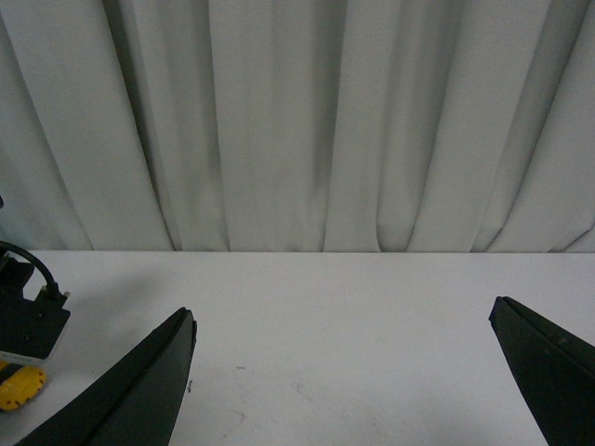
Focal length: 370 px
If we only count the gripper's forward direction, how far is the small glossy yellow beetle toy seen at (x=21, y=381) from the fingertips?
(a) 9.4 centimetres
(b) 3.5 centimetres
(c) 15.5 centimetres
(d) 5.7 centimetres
(c)
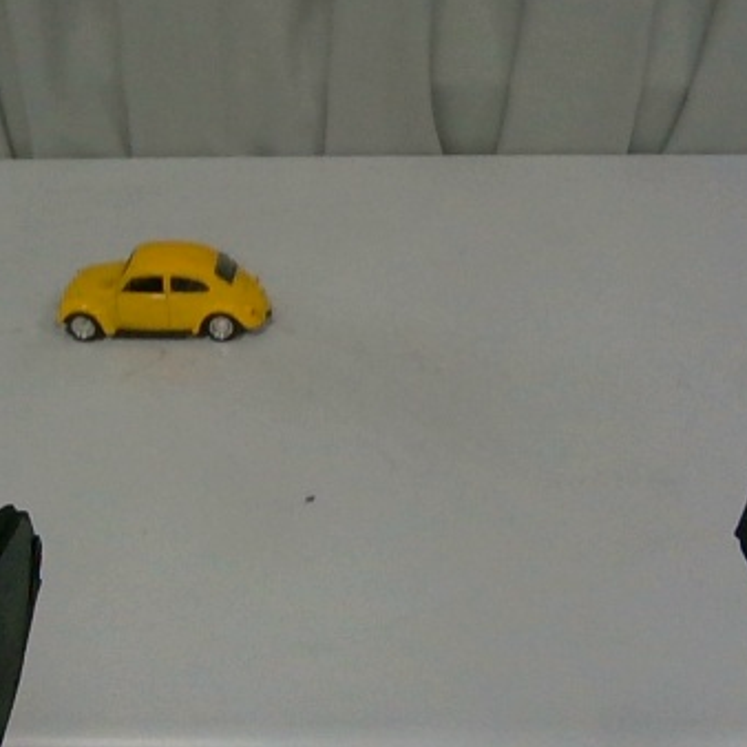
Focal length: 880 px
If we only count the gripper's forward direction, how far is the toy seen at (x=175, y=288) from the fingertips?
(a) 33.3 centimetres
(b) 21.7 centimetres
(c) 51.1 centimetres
(a)
